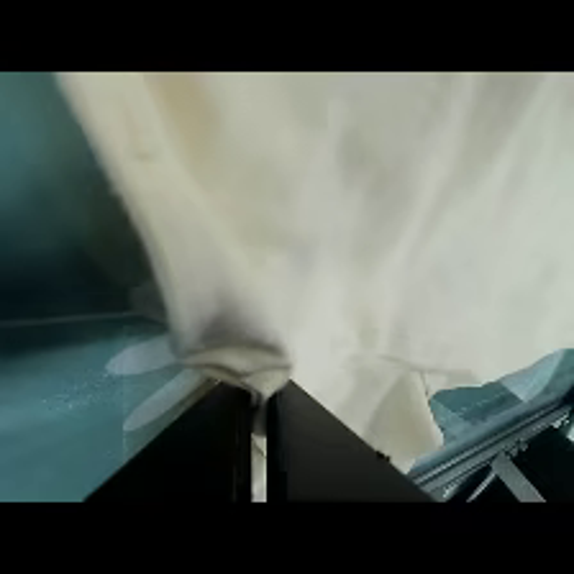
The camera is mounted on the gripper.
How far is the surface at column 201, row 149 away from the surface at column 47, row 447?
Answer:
Roughly 8.5 centimeters in a straight line.
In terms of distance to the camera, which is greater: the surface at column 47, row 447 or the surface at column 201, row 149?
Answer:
My answer is the surface at column 47, row 447.
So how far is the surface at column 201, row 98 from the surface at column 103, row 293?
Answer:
Around 4.7 centimeters.
